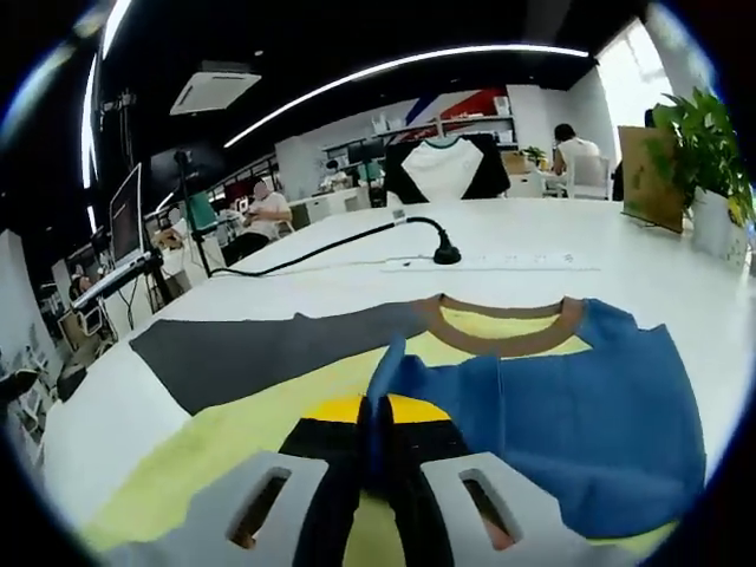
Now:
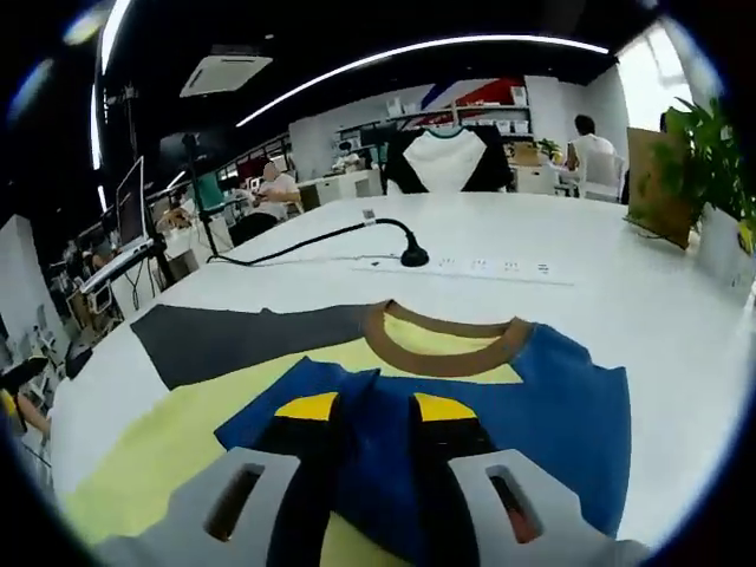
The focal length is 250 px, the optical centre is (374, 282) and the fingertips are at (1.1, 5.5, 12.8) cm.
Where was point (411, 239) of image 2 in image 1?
[443, 237]
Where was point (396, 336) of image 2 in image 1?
[461, 325]
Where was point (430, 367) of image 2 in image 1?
[505, 349]
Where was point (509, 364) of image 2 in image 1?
[576, 335]
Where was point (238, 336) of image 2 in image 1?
[270, 345]
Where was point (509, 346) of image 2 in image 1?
[571, 321]
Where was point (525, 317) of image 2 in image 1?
[573, 296]
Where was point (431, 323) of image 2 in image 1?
[491, 310]
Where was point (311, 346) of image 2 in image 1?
[369, 347]
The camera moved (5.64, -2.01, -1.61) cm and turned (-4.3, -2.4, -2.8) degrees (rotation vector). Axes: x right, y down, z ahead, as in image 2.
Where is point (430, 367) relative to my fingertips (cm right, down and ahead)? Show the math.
Match in image 1: (505, 349)
Lens distortion: too large to triangulate
Depth ≈ 16.3 cm
Right of the camera ≈ 3.9 cm
Down from the camera ≈ 5.9 cm
Offset = (right, down, depth) - fingertips = (3.9, 5.9, 16.3) - (1.1, 5.5, 12.8) = (2.8, 0.4, 3.5) cm
Is that point where the fingertips would close? no
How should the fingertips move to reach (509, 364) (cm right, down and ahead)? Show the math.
Match in image 1: (576, 335)
Lens distortion: too large to triangulate
Depth ≈ 14.7 cm
Right of the camera ≈ 9.3 cm
Down from the camera ≈ 5.6 cm
Offset = (right, down, depth) - fingertips = (9.3, 5.6, 14.7) - (1.1, 5.5, 12.8) = (8.2, 0.1, 1.9) cm
Is that point where the fingertips would close? no
